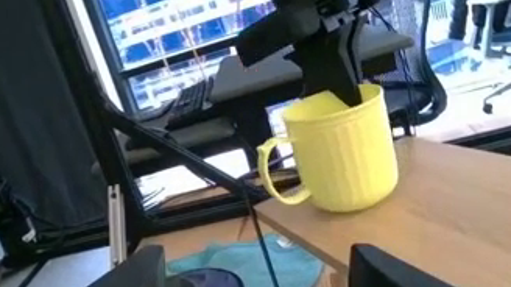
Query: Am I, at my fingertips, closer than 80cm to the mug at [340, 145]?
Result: yes
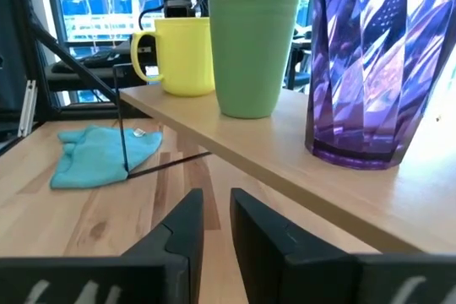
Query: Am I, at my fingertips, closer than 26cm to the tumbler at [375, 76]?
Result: yes
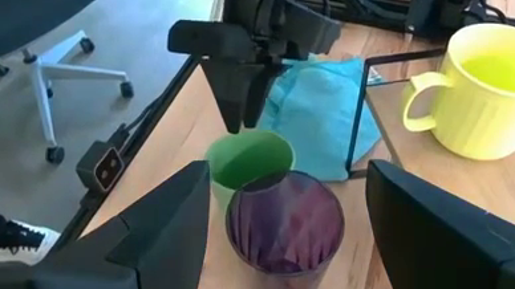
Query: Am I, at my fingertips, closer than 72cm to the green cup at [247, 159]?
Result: yes
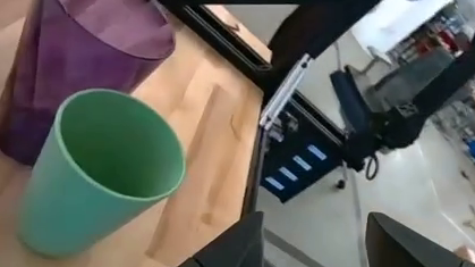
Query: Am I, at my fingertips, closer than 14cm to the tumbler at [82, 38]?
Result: no
